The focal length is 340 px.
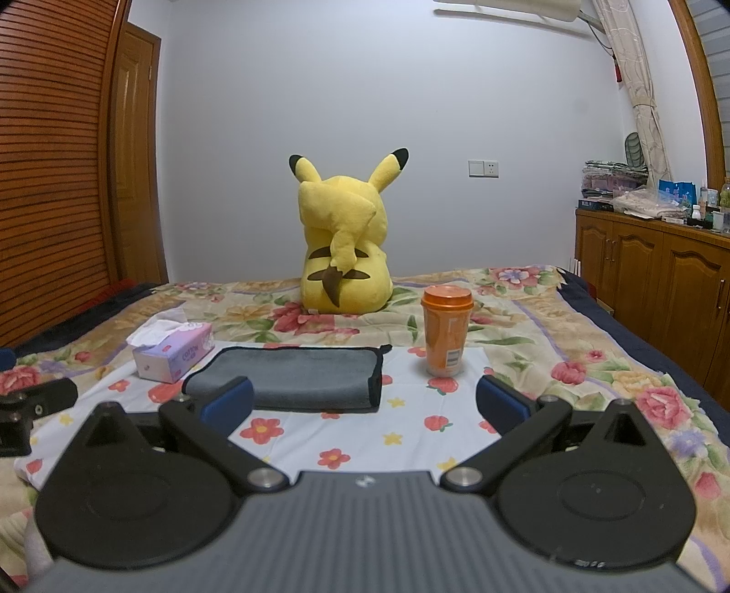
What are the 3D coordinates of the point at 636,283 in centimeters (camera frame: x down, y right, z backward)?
(-7.5, 117.1, -112.9)

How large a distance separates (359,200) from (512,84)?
143.6 centimetres

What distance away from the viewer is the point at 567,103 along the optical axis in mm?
1440

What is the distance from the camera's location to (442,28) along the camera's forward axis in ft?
4.572

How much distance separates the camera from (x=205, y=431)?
69 mm

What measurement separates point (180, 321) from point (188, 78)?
73.09 inches

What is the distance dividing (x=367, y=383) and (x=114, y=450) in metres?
0.401

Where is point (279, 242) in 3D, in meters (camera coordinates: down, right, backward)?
(-0.323, -0.492, -1.826)

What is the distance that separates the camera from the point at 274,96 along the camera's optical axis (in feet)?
5.157

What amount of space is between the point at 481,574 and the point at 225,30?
7.745 feet

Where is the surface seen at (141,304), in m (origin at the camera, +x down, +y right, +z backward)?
(0.013, -0.678, -0.850)

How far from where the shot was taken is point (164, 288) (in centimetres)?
101.4

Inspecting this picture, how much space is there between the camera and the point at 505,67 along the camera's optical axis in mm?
1433

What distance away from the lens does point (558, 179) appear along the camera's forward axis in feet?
5.213

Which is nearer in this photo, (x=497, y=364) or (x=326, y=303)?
(x=497, y=364)

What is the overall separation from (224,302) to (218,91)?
4.718 ft

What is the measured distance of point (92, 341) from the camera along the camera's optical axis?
607mm

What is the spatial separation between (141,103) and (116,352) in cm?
173.8

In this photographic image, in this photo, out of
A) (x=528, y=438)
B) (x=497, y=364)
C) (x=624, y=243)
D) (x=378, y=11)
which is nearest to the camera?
(x=528, y=438)

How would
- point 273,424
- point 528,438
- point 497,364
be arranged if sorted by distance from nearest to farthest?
point 528,438 → point 273,424 → point 497,364

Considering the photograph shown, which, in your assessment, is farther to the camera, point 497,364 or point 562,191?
point 562,191

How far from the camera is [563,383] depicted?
1.561ft

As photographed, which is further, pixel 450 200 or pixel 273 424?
pixel 450 200
